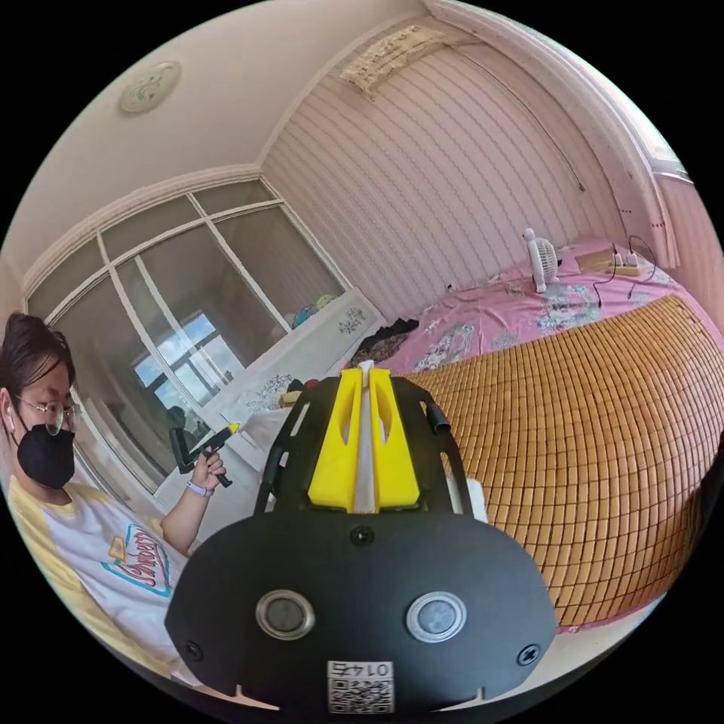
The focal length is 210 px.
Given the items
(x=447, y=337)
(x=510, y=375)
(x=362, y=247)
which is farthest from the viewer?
(x=362, y=247)

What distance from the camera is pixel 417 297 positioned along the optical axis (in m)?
1.935

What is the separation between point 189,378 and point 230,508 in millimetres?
944

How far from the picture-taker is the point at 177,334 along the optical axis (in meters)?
1.138

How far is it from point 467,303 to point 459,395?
0.891 meters

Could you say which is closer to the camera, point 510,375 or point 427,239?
point 510,375

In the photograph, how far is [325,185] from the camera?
1536 mm

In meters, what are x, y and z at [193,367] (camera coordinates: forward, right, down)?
(1.178, -1.154, -0.005)

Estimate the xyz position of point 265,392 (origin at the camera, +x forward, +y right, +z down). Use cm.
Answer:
(135.5, -65.9, 16.4)

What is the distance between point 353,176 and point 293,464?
216.9 cm

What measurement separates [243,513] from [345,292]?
2.126m

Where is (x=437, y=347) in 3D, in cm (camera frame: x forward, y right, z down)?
(110.2, 40.9, -11.5)

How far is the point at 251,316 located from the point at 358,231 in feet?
4.045

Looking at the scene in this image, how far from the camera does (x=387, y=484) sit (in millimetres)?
61

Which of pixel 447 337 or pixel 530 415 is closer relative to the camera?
pixel 530 415

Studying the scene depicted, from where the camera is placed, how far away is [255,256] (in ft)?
5.286

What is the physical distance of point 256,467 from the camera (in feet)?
3.774

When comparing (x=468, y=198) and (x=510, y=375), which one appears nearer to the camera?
(x=510, y=375)

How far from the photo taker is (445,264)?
1.614 meters

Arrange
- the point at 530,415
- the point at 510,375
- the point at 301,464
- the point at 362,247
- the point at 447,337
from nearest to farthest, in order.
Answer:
1. the point at 301,464
2. the point at 530,415
3. the point at 510,375
4. the point at 447,337
5. the point at 362,247

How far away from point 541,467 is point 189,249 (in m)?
2.295

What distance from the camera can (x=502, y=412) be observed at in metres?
0.518

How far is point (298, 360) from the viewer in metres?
1.561
